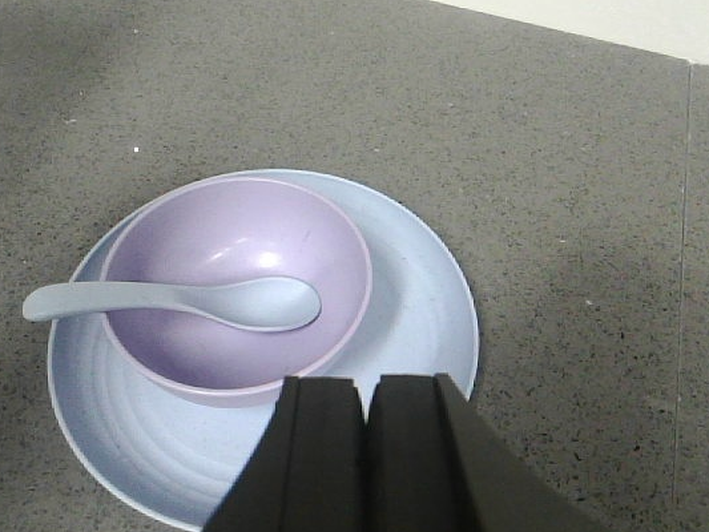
[INFO] range to the spot at [439, 228]: 43.6 cm
[INFO] straight-line distance the spot at [410, 7] to the spot at [648, 79]: 21.8 cm
[INFO] measured depth of the spot at [667, 240]: 44.2 cm
[INFO] the spot at [76, 35] camera range: 54.8 cm
[INFO] d_depth(the spot at [648, 79], the spot at [69, 216]): 12.3 cm
[INFO] estimated 3D distance, the spot at [109, 518] to the spot at [76, 35]: 40.3 cm
